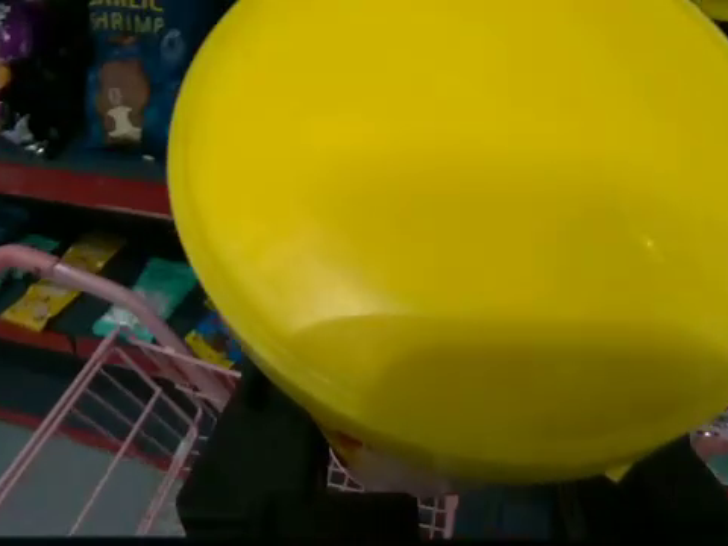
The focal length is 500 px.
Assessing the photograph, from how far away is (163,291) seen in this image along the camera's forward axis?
101.0 cm

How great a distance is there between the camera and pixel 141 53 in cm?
63.8

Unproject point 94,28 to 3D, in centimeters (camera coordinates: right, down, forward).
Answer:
(-34.5, -31.5, 65.6)

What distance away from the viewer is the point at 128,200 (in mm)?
647

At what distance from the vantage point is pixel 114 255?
111.2 centimetres

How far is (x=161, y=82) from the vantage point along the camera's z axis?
63.3 centimetres

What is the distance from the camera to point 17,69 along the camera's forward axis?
0.680m

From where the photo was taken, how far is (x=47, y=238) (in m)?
1.154

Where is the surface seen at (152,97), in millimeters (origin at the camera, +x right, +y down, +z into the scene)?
(-264, -220, 636)

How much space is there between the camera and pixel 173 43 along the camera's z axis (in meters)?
0.627

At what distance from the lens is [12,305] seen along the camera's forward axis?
42.27 inches

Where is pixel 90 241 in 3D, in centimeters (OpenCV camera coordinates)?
(-60.9, -6.9, 113.3)

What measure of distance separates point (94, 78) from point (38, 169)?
14.5 centimetres
